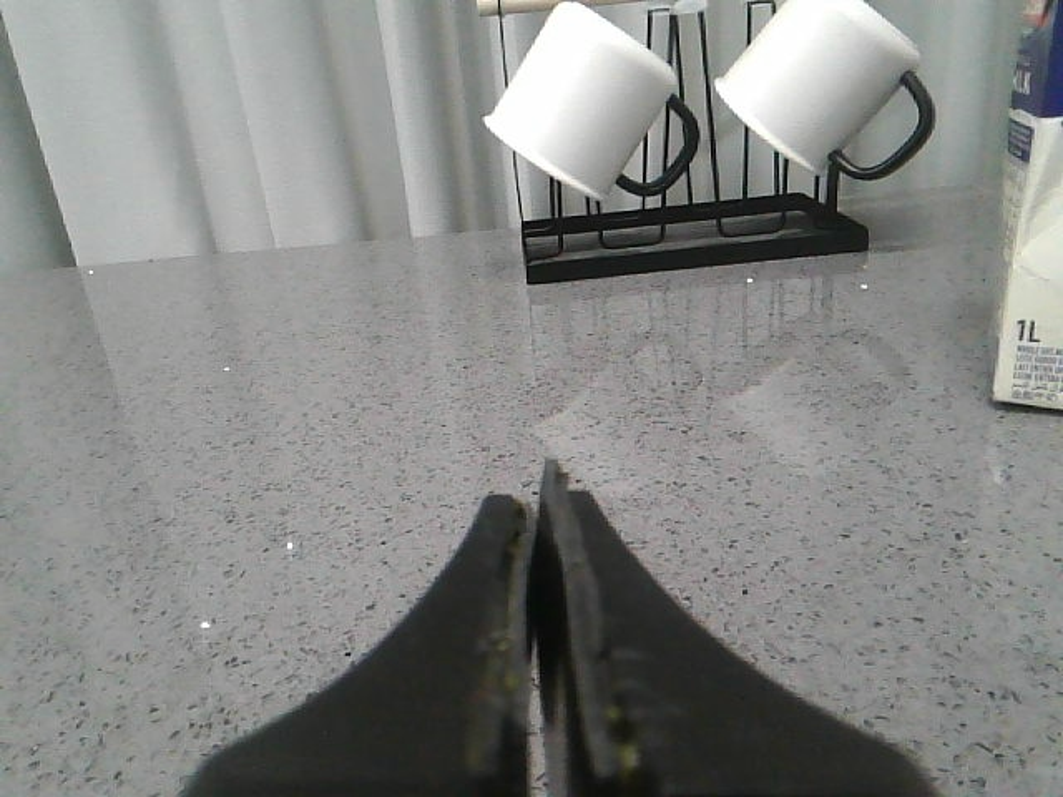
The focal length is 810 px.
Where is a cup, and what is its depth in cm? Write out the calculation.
Location: (582, 103)
Endpoints: (523, 60), (685, 168)
Apparent size = √((685 − 523)² + (168 − 60)²) = 195 px
Physical size ≈ 12.4 cm
Distance = focal length × physical size ÷ apparent size = 810 × 12.4 ÷ 195 = 51.5 cm
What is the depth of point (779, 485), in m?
0.293
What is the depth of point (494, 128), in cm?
49.5
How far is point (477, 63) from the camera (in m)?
0.654
